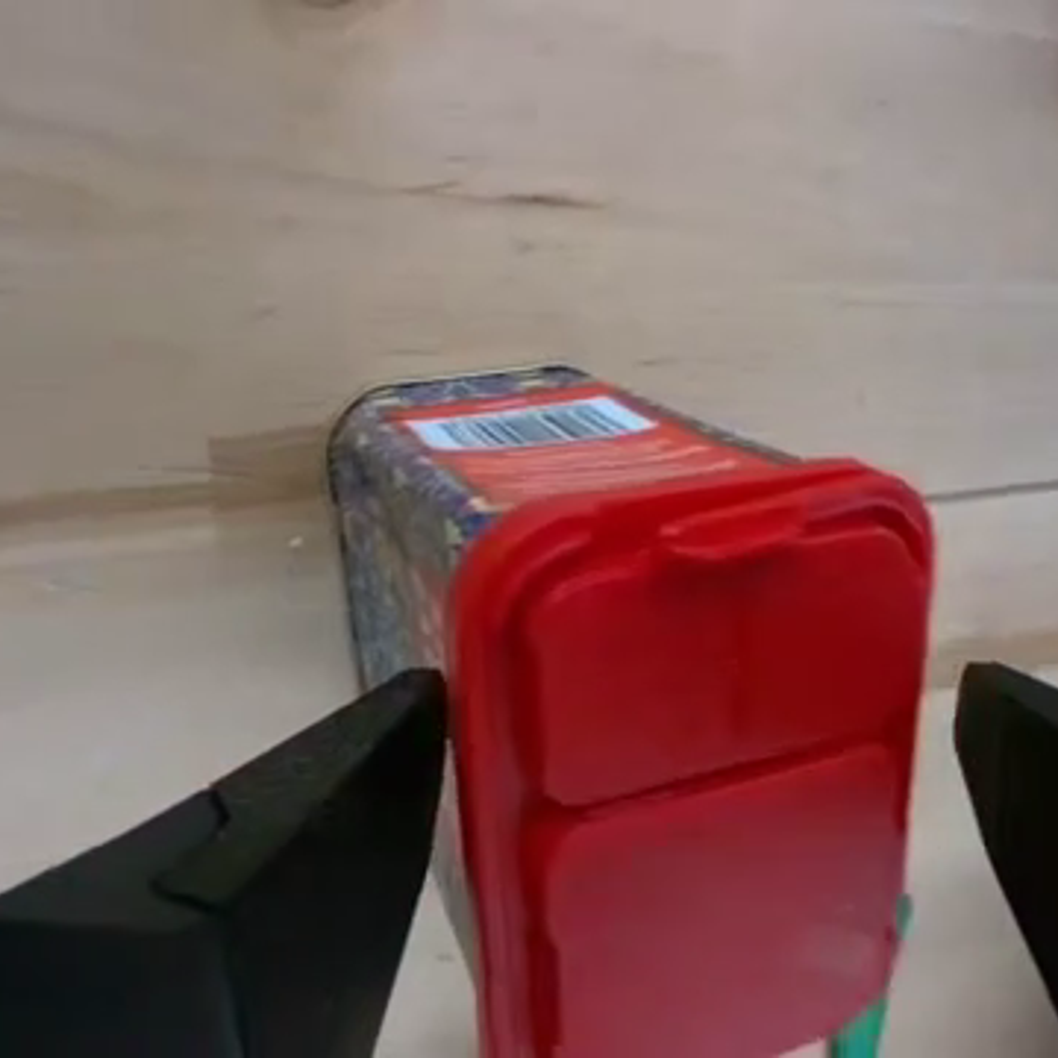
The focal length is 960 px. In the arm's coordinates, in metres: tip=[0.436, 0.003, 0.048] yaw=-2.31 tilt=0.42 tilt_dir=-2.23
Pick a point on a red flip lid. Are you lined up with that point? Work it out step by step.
Red flip lid: at (668, 706)
Spot straight below the gripper: (705, 704)
Offset right in the picture ≈ -0.015 m
Offset up in the picture ≈ 0.013 m
Picture right, in the arm's axes = (cos(yaw), sin(yaw)) = (cos(-2.31), sin(-2.31)) = (-0.674, -0.739)
Picture up, in the arm's axes = (-sin(yaw), cos(yaw)) = (0.739, -0.674)
Move = offset right * picture right + offset up * picture up = -0.015 * (-0.674, -0.739) + 0.013 * (0.739, -0.674) = (0.020, 0.002) m
New position = tip + move = (0.436, 0.003) + (0.020, 0.002) = (0.456, 0.005) m
Length of the move = sqrt(0.020^2 + 0.002^2) = 0.02010 m
Lined up (within 0.02 m)? 0.02010 >= 0.02, so no
